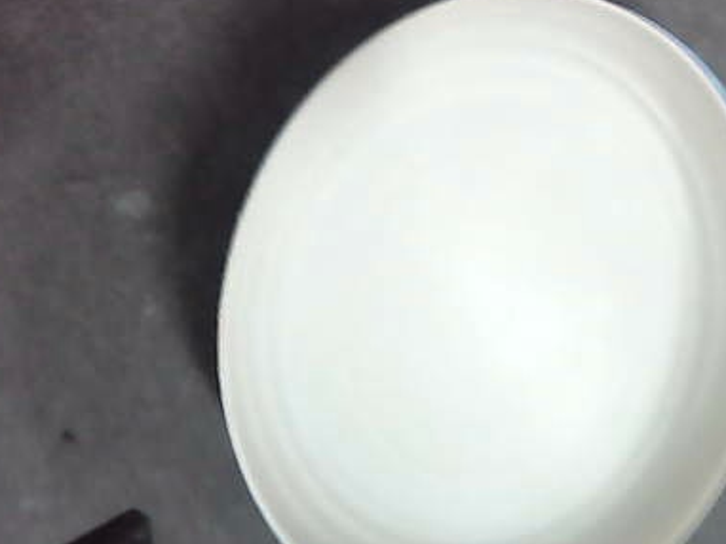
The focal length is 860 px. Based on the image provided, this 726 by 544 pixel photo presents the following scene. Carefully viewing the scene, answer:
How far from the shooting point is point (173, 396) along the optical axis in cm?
26.5

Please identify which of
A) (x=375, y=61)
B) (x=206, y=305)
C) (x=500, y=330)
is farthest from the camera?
(x=500, y=330)

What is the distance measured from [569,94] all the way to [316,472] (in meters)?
0.146

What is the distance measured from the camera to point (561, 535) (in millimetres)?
298

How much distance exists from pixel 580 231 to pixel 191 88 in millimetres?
133

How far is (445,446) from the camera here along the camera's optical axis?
287 millimetres

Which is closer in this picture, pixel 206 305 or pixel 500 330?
pixel 206 305

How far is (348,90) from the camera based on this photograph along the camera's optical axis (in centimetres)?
24.3

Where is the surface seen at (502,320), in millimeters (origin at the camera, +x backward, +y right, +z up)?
(-287, 47, -16)

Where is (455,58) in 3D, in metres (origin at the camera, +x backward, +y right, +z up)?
(-0.257, 0.027, 0.063)

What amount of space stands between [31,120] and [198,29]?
51mm

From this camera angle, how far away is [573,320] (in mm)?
296

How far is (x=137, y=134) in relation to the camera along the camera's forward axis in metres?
0.254

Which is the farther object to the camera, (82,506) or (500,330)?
(500,330)

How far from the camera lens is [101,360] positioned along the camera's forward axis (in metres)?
0.258

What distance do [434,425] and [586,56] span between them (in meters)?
0.129

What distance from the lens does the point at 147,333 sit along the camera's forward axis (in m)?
0.261

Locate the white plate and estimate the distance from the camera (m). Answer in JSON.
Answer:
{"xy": [498, 310], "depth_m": 0.286}
